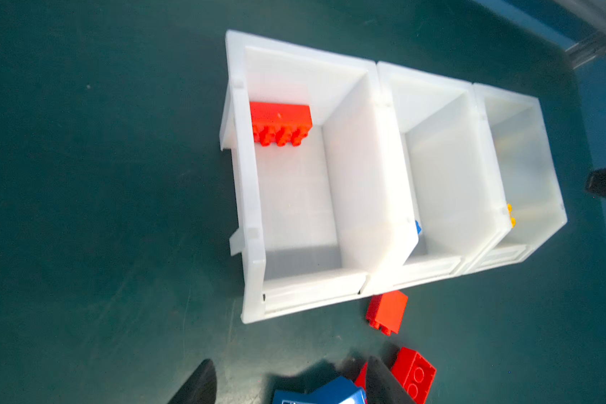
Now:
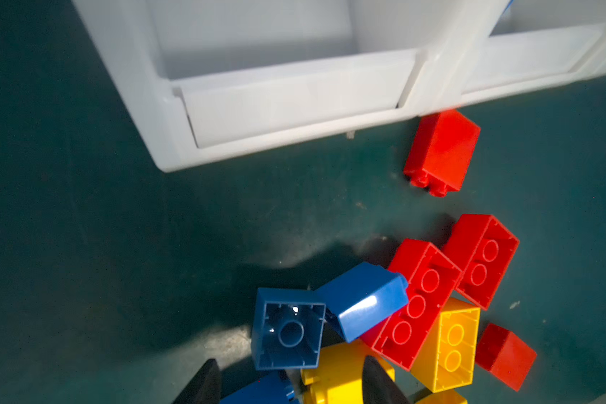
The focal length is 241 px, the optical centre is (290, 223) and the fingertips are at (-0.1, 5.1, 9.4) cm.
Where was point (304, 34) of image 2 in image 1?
[312, 243]
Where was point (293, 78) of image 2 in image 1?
[311, 287]
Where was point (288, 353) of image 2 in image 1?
out of view
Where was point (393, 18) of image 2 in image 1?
[357, 251]
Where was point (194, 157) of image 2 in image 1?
[262, 317]
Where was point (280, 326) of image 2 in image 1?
out of view
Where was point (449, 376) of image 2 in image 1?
out of view
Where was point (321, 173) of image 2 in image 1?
[317, 316]
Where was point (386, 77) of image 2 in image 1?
[353, 283]
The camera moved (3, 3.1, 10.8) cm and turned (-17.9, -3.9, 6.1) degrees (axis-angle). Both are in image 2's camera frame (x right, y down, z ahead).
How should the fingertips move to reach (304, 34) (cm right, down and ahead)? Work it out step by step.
Match in image 1: (312, 243)
Lens distortion: small, but non-square pixels can throw off triangulation
Depth by eye ≈ 12.3 cm
Right of the camera ≈ 0.7 cm
Down from the camera ≈ -9.0 cm
From the fingertips = (right, down, depth) - fingertips = (0.7, -9.0, 12.3) - (-0.1, 5.1, 9.4) = (0.8, -14.1, 2.9) cm
Between the fingers? no
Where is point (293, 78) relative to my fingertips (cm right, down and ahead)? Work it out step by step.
Match in image 1: (311, 287)
Lens distortion: small, but non-square pixels can throw off triangulation
Depth by eye ≈ 8.2 cm
Right of the camera ≈ 0.1 cm
Down from the camera ≈ -4.7 cm
From the fingertips = (right, down, depth) - fingertips = (0.1, -4.7, 8.2) - (-0.1, 5.1, 9.4) = (0.2, -9.8, -1.2) cm
Between the fingers? no
